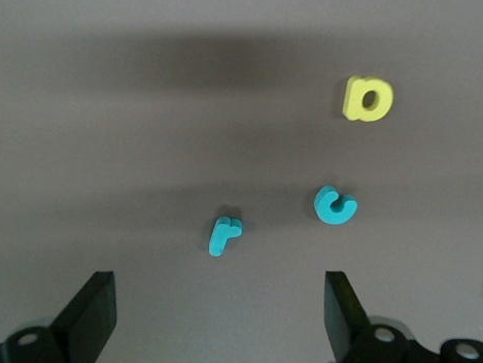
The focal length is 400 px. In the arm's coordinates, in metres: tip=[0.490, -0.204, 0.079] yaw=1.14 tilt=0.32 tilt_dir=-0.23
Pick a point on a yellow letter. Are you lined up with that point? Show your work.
Yellow letter: pixel (359, 86)
Going straight down, the gripper lands at: (218, 181)
Error right in the image: about 0.080 m
Error up in the image: about 0.058 m
Image right, in the arm's axes = (cos(yaw), sin(yaw)) = (cos(1.14), sin(1.14)) = (0.418, 0.909)
Image up, in the arm's axes = (-sin(yaw), cos(yaw)) = (-0.909, 0.418)
Move = error right * image right + error up * image up = 0.080 * (0.418, 0.909) + 0.058 * (-0.909, 0.418) = (-0.019, 0.097) m
New position = tip + move = (0.490, -0.204) + (-0.019, 0.097) = (0.471, -0.107) m
Length of the move = sqrt((-0.019)^2 + 0.097^2) = 0.099 m
Lined up (within 0.02 m)? 0.099 >= 0.02, so no
